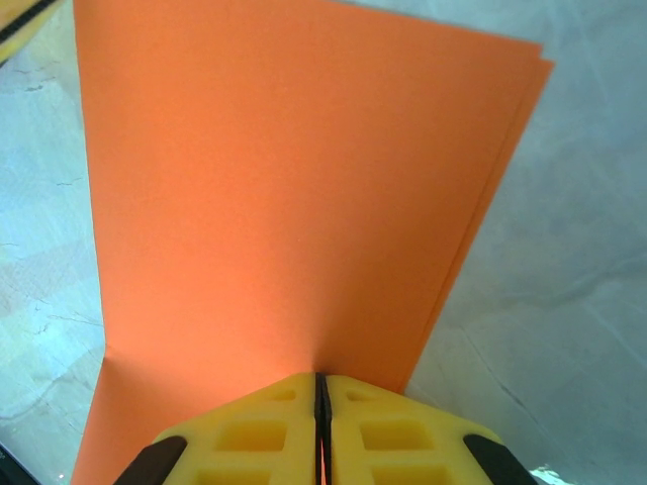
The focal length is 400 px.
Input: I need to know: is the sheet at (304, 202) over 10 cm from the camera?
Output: no
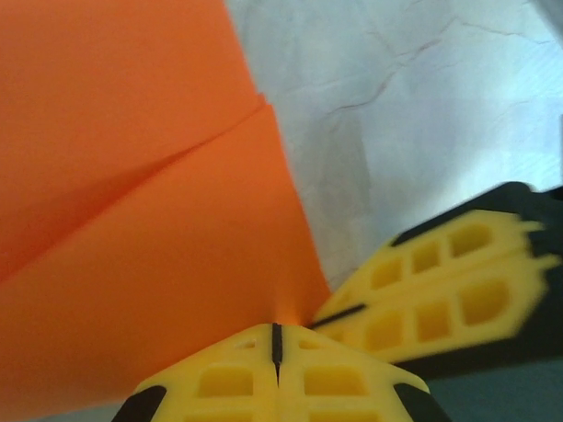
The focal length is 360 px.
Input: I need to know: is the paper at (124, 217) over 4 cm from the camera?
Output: yes
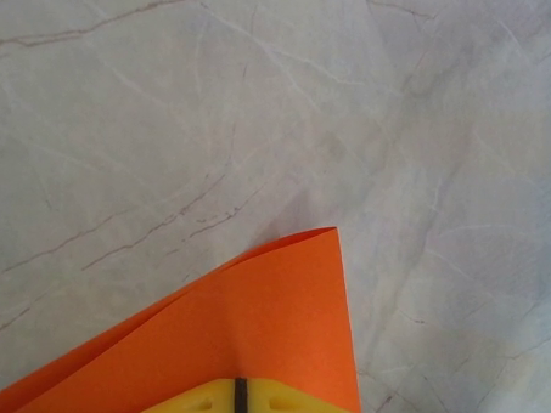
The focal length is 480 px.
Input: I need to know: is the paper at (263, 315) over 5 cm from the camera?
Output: yes
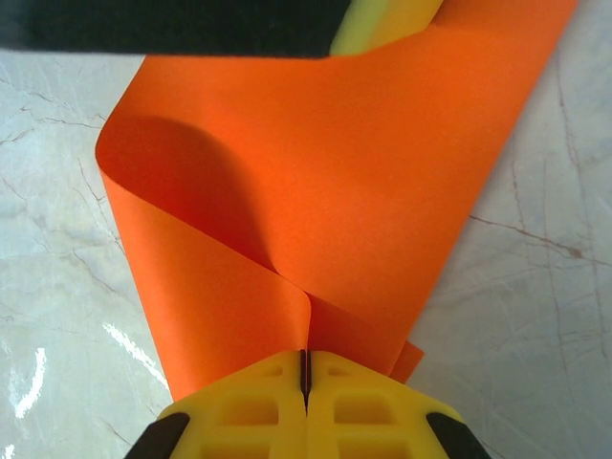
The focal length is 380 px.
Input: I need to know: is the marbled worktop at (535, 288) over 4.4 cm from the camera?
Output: yes
